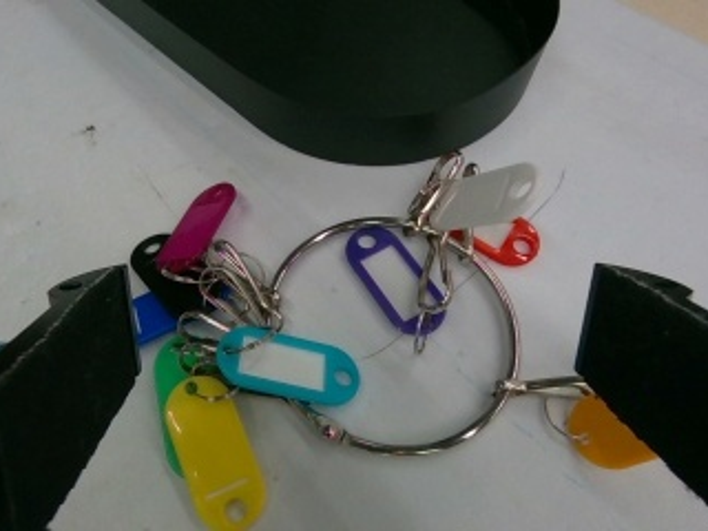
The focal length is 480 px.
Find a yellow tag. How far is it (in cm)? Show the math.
Position in the image: (206, 428)
Edges: (183, 465), (247, 442)
Size in pixels = √((247 - 183)² + (465 - 442)²) = 68 px
Real size ≈ 2.0 cm
Distance from the camera = focal length · real size / size in pixels = 480 · 2.0 / 68 = 14.1 cm
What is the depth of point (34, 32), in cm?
25.8
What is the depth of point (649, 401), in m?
0.08
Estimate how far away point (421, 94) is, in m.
0.22
